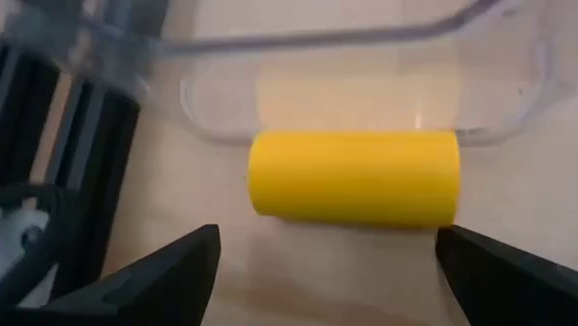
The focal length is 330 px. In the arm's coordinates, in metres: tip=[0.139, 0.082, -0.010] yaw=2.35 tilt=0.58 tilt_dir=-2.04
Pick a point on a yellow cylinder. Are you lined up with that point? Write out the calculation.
Yellow cylinder: pixel (354, 180)
Where the gripper would land: (328, 241)
Error right in the image ≈ 0.011 m
Error up in the image ≈ 0.016 m
Image right, in the arm's axes = (cos(yaw), sin(yaw)) = (cos(2.35), sin(2.35)) = (-0.703, 0.711)
Image up, in the arm's axes = (-sin(yaw), cos(yaw)) = (-0.711, -0.703)
Move = error right * image right + error up * image up = 0.011 * (-0.703, 0.711) + 0.016 * (-0.711, -0.703) = (-0.019, -0.003) m
Goal = tip + move = (0.139, 0.082) + (-0.019, -0.003) = (0.120, 0.079) m
Distance to move = sqrt((-0.019)^2 + (-0.003)^2) = 0.019 m
Lined up (within 0.02 m)? 0.019 < 0.02, so yes
